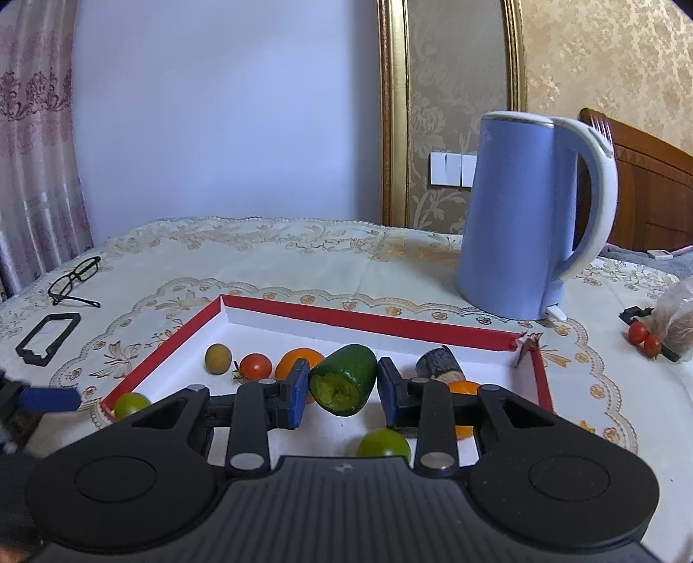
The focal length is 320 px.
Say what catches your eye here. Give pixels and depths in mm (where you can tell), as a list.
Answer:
- blue kettle (519, 216): 297 mm
- plastic bag (675, 315)
- red-rimmed white tray (164, 341)

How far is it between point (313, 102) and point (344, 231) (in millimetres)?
487

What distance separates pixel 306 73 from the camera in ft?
2.603

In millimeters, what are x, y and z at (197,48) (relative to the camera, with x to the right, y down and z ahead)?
(-472, -780, 758)

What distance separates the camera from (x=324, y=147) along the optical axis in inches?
35.19

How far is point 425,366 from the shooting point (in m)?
0.237

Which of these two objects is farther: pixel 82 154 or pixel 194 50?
pixel 82 154

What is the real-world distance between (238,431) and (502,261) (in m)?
0.332

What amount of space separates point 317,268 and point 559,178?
34.2 centimetres

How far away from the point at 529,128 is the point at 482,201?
102mm

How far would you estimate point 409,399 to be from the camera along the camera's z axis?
9.5 centimetres

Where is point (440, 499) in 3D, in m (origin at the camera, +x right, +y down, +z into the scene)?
(0.017, 0.036, 0.045)

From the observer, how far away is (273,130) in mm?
881

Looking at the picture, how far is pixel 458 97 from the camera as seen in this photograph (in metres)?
0.710

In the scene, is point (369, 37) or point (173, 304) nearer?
point (173, 304)

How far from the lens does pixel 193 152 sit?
92.4 centimetres

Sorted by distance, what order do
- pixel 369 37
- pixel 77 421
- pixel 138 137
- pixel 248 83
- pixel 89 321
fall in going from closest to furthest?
pixel 77 421, pixel 89 321, pixel 369 37, pixel 248 83, pixel 138 137

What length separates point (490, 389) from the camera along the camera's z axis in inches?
3.34
